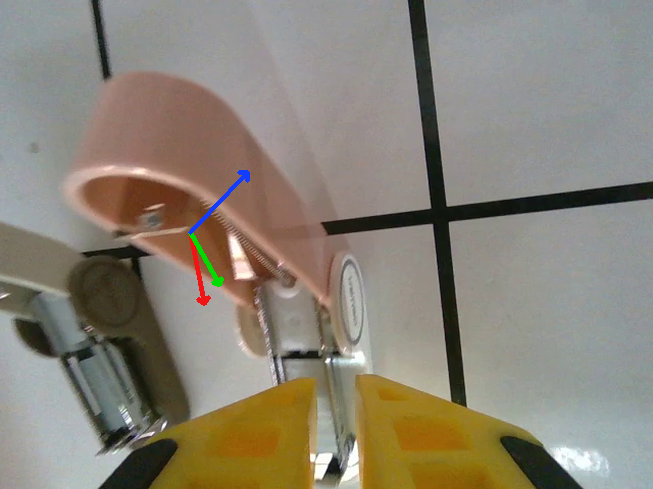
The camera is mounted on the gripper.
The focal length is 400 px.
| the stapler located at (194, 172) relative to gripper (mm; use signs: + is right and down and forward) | -18, -59, -20 |
